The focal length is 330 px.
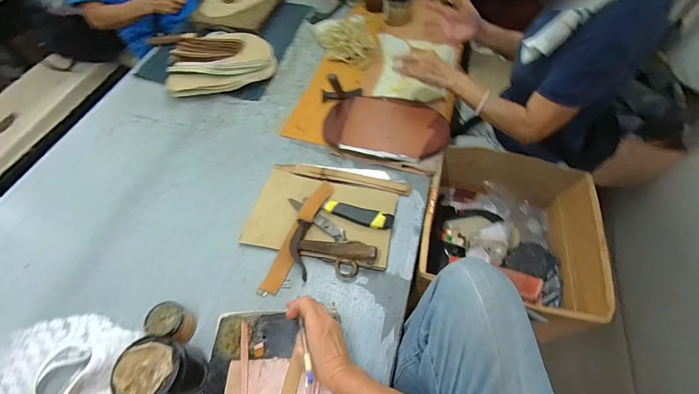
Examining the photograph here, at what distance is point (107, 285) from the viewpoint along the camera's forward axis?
62.5cm

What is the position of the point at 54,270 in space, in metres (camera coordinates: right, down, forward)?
(-0.583, 0.145, 0.649)

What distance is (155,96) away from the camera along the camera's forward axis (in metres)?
0.909

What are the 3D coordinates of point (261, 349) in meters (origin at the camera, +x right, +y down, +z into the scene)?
(-0.140, 0.242, 0.524)

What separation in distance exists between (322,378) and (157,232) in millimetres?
473

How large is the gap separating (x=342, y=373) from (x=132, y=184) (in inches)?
25.26

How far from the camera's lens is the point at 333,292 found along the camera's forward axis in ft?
2.013

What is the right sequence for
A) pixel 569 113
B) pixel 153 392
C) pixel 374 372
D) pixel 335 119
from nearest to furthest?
1. pixel 153 392
2. pixel 374 372
3. pixel 569 113
4. pixel 335 119

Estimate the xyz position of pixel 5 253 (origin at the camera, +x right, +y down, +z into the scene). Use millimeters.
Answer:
(-702, 114, 671)

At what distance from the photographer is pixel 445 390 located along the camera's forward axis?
419mm

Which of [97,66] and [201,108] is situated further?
[97,66]

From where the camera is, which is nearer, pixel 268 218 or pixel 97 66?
pixel 268 218

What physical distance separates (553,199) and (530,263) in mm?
178

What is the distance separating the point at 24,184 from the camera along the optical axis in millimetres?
772

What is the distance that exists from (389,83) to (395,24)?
0.303m

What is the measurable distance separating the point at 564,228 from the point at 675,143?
720mm

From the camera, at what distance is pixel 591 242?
674 millimetres

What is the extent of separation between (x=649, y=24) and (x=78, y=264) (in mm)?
1209

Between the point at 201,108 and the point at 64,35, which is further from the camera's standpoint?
the point at 64,35

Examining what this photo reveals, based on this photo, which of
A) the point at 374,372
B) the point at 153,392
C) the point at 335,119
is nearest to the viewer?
the point at 153,392

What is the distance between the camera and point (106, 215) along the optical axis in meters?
0.711

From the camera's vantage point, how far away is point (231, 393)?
1.608 ft

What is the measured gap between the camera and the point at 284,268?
63.6cm
